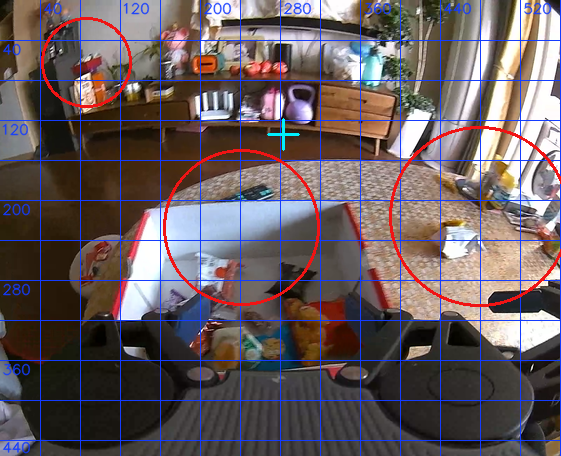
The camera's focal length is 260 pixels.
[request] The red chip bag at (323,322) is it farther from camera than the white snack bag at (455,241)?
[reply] Nope
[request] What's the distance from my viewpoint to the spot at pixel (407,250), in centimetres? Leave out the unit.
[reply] 43.5
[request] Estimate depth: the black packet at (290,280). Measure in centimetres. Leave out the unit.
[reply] 34.1
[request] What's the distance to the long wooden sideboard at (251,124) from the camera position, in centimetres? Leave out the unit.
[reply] 163.6
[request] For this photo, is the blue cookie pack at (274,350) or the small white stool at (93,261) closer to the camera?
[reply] blue cookie pack
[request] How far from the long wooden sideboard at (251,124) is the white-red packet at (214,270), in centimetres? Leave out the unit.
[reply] 150.3
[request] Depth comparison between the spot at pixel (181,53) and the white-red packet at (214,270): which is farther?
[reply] spot at pixel (181,53)
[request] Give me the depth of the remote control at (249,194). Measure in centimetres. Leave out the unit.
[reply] 50.2
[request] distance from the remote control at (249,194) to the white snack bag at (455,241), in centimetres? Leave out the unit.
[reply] 40.8
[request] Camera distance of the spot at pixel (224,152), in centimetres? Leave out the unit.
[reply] 166.1
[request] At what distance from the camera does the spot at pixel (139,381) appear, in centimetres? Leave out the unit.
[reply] 4.9
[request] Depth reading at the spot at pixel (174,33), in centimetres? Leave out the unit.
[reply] 134.7
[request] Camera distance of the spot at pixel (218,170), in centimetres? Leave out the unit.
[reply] 151.5
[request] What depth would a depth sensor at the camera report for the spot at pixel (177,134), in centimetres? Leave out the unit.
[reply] 185.1
